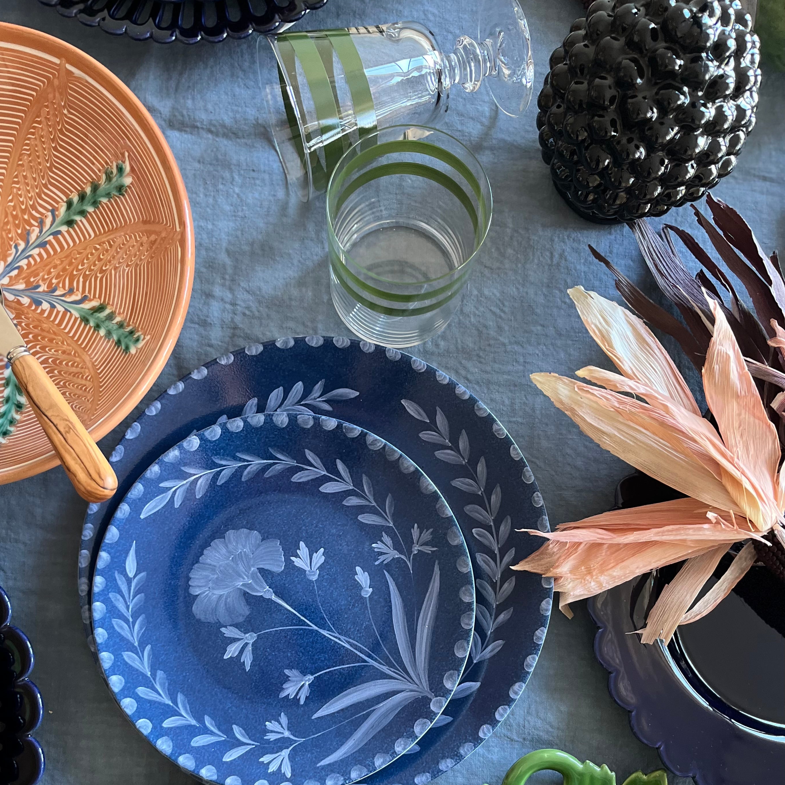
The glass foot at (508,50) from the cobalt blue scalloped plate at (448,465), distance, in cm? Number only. 23.9
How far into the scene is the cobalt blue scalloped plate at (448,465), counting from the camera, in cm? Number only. 60.3
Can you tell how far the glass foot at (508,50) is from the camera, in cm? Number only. 61.5
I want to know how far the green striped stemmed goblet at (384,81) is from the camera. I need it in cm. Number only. 60.4
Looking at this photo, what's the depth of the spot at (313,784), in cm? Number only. 56.5
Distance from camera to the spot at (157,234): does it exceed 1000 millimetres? no
